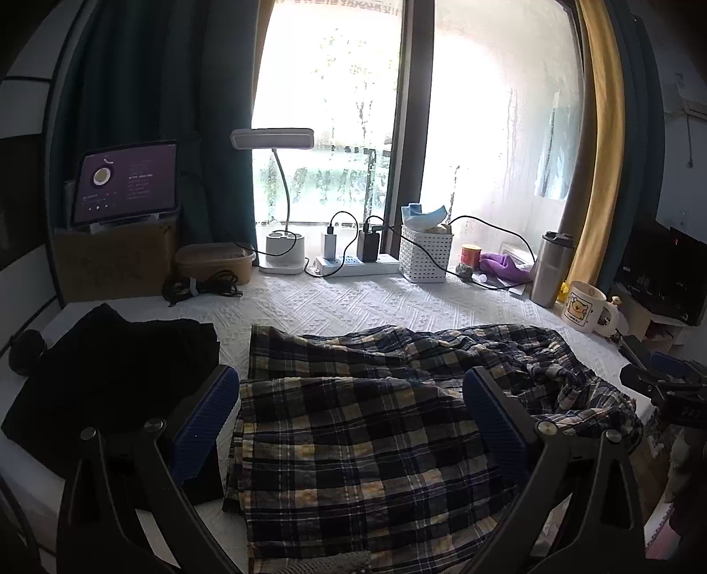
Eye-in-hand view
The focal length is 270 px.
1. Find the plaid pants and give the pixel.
(376, 437)
